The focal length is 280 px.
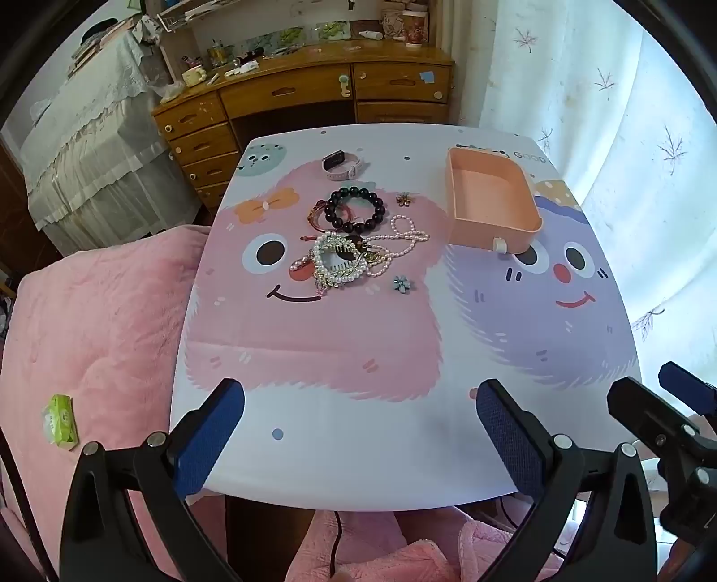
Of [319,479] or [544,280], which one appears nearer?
[319,479]

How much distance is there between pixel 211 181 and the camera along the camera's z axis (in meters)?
1.09

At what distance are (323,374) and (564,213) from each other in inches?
18.64

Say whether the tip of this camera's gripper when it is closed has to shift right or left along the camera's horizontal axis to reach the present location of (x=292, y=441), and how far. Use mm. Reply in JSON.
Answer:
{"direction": "left", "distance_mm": 67}

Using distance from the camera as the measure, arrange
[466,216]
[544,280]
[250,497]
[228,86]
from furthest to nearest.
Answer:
[228,86]
[466,216]
[544,280]
[250,497]

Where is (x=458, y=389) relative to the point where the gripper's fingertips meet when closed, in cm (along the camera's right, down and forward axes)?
(10.8, 5.6, 13.8)

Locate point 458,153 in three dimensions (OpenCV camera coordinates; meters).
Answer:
(0.170, -0.252, 0.389)

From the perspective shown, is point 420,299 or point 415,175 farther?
point 415,175

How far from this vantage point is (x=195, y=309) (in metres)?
0.34

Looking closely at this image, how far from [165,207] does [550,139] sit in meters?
1.51

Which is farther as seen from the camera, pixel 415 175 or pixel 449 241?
pixel 415 175

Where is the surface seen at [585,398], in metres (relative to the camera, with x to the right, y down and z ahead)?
(0.286, 0.118, 0.241)

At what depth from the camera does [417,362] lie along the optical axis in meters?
0.29

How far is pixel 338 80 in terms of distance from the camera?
27.85 inches

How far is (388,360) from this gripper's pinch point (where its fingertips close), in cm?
16.4

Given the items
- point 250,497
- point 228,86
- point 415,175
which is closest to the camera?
point 250,497

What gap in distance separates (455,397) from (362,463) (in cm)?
11.8

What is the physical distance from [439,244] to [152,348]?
0.60 metres

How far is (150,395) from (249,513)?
623mm

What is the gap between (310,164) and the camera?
0.45m

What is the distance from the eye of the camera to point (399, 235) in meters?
0.35

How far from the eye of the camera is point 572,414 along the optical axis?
236 mm

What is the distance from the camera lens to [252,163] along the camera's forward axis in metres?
0.47

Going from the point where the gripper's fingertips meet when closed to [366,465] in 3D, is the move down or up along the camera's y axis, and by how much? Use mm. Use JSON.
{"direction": "down", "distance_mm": 128}

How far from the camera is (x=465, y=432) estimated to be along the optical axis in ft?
0.81

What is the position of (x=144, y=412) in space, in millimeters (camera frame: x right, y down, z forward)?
(-439, 226, 413)

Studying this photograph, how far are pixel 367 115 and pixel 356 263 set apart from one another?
81.4 cm
